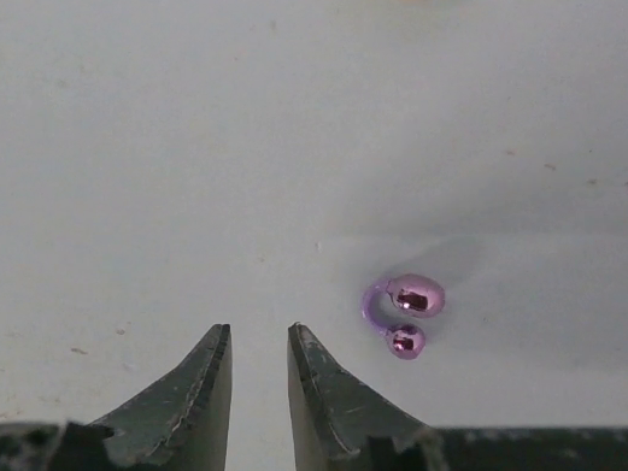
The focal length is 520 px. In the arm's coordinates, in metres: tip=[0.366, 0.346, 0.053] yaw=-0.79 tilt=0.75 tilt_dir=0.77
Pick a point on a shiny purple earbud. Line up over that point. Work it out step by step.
Shiny purple earbud: at (415, 292)
Going straight down, the gripper lands at: (259, 310)
Error right in the image ≈ 0.054 m
Error up in the image ≈ 0.007 m
Image right, in the arm's axes = (cos(yaw), sin(yaw)) = (cos(-0.79), sin(-0.79)) = (0.704, -0.710)
Image up, in the arm's axes = (-sin(yaw), cos(yaw)) = (0.710, 0.704)
Move = error right × image right + error up × image up = 0.054 × (0.704, -0.710) + 0.007 × (0.710, 0.704) = (0.043, -0.033) m
New position = tip + move = (0.366, 0.346) + (0.043, -0.033) = (0.409, 0.313) m
Length of the move = √(0.043² + (-0.033)²) = 0.054 m
Lined up to begin with (within 0.02 m)? 0.054 ≥ 0.02, so no
